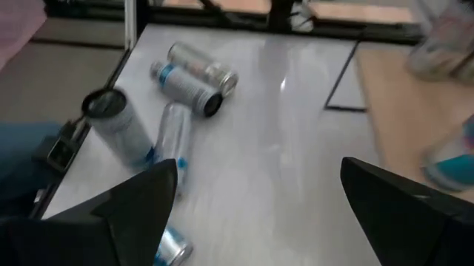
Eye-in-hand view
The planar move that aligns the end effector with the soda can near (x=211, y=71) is 61 millimetres to the left and 1 millimetre up.
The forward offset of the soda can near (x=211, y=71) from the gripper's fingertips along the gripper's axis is 389 millimetres.
